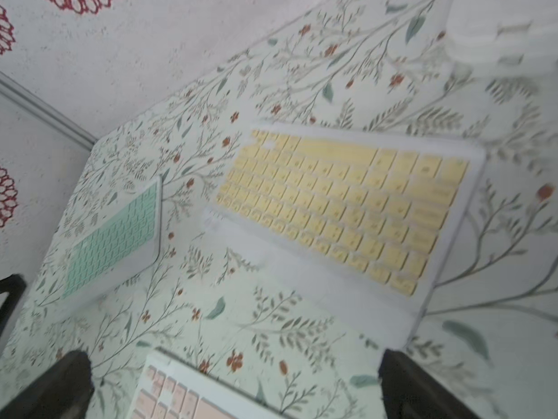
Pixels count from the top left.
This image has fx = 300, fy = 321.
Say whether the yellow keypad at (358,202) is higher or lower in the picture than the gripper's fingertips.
higher
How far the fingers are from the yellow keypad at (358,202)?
~19.9 cm
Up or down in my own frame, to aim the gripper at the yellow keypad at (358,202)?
down
